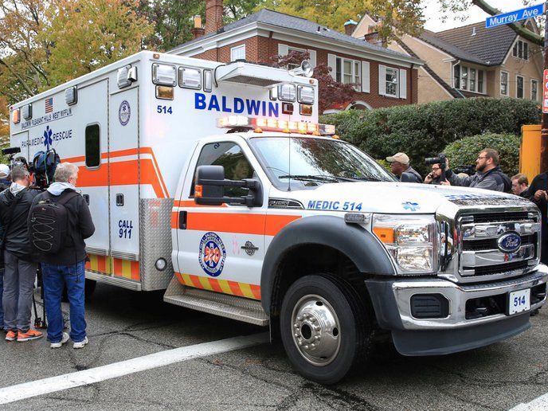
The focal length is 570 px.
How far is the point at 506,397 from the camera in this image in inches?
159

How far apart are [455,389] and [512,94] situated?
3823 centimetres

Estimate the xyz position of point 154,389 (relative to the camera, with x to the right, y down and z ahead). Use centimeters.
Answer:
(-92, 141, 435)

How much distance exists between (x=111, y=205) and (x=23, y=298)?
1.35 meters

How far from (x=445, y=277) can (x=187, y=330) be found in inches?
124

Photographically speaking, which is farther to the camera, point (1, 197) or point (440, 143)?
point (440, 143)

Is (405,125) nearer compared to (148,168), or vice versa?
(148,168)

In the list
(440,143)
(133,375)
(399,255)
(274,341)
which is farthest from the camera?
(440,143)

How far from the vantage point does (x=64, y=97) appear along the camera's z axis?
7.49m

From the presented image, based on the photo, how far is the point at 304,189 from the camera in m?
4.79

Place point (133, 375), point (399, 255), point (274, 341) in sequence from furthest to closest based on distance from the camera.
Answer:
point (274, 341) → point (133, 375) → point (399, 255)

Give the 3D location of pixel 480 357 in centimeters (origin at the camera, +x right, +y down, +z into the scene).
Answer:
(181, 133, 494)

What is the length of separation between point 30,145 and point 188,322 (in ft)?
13.1

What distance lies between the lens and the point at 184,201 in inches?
227

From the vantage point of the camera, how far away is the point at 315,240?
13.9 feet

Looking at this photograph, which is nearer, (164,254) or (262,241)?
(262,241)

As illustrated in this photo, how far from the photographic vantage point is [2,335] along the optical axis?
6.16 metres

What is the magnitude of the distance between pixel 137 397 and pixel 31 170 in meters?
4.53

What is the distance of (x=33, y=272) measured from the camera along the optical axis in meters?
5.96

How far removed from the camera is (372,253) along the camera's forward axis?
3.93 m

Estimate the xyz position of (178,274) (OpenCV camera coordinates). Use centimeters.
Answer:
(-98, 71, 582)

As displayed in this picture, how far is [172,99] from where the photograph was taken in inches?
237

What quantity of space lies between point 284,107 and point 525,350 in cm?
372
